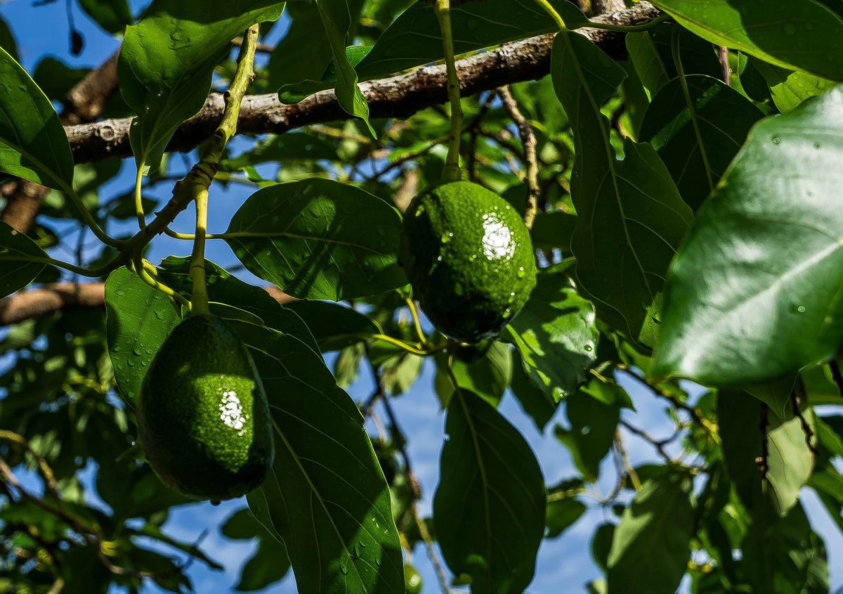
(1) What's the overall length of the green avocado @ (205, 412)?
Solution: I'd say 3.6 inches.
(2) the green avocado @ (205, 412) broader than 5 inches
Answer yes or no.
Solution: No
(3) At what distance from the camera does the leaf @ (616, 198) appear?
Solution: About 28.3 inches from the camera.
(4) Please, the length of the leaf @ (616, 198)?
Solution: I'd say 7.4 inches.
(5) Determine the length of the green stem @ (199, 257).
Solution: Maybe 2.6 inches.
